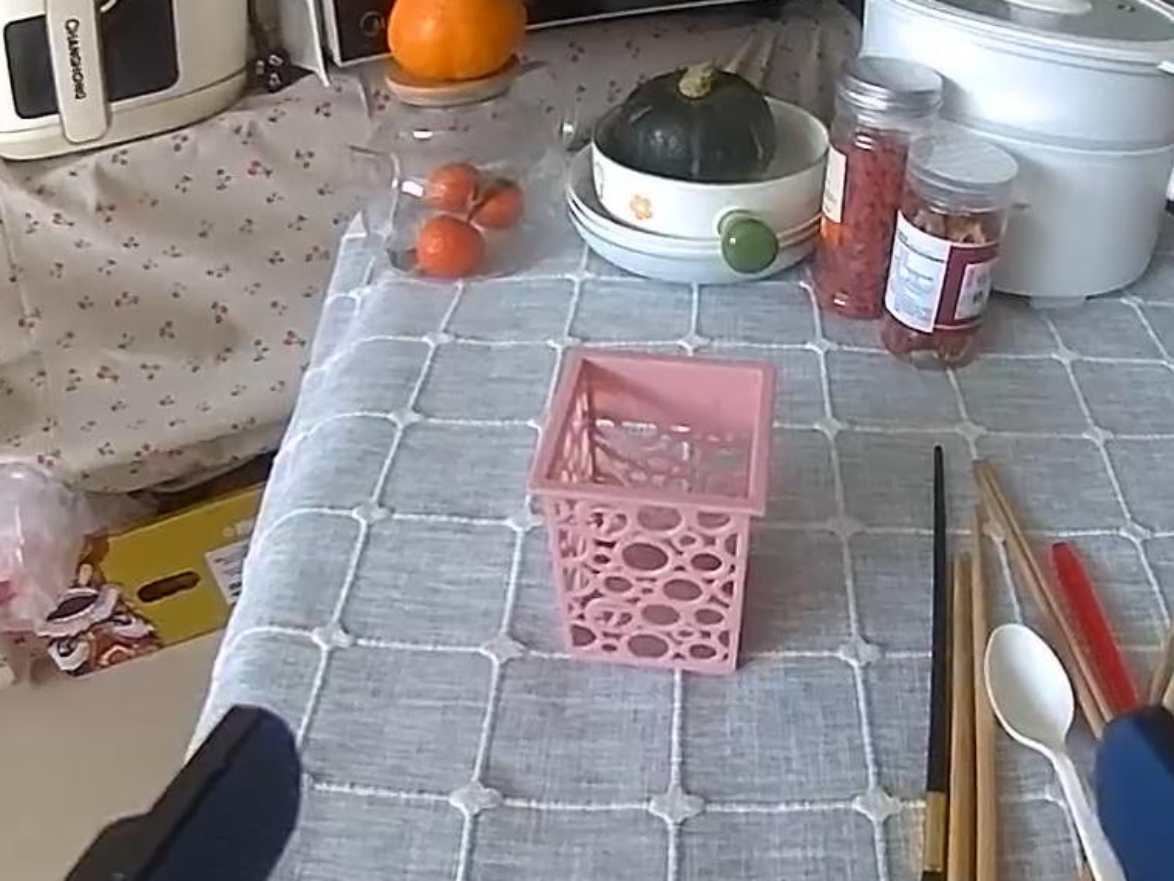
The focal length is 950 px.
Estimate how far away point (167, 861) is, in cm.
7.3
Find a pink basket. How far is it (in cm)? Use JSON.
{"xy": [654, 449], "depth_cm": 35.0}
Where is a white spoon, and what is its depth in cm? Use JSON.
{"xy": [1023, 673], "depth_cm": 35.6}
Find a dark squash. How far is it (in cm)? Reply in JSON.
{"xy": [697, 121], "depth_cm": 53.7}
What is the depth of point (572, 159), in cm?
59.1
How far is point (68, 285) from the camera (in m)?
0.572
